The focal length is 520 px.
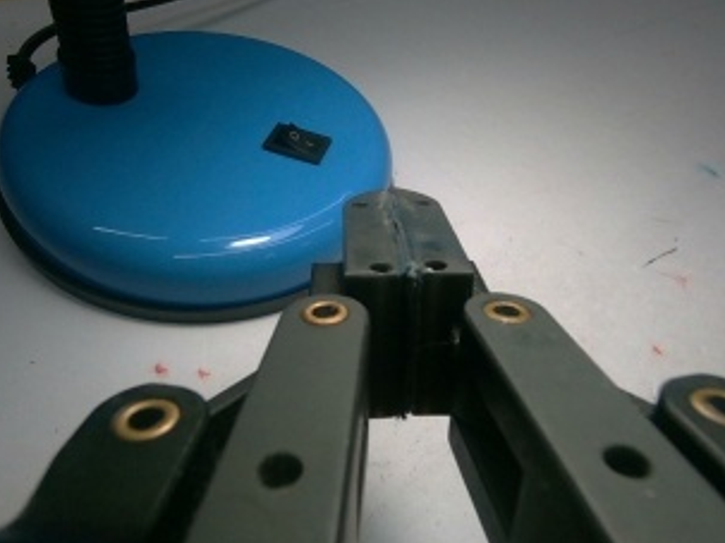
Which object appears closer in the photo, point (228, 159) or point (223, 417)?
point (223, 417)

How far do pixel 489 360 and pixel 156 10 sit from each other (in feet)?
0.950

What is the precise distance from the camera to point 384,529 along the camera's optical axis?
13.4 centimetres

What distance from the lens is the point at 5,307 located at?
154 mm

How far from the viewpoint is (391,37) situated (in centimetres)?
30.4

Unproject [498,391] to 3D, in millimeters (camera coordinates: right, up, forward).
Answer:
(17, -15, 64)

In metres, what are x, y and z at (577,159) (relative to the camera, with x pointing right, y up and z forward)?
(0.107, 0.056, 0.257)

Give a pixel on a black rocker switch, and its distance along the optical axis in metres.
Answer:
(300, 142), 0.186 metres

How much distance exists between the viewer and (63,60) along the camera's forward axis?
0.174 meters

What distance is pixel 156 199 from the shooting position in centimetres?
16.0

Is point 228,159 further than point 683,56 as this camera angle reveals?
No

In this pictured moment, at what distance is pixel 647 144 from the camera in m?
0.278

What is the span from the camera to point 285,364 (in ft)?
0.212

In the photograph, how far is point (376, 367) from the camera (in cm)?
8.7

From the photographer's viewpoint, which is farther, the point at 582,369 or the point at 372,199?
the point at 372,199

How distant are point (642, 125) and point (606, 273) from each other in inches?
5.13

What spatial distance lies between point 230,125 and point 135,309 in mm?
74

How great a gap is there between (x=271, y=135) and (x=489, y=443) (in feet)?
0.468
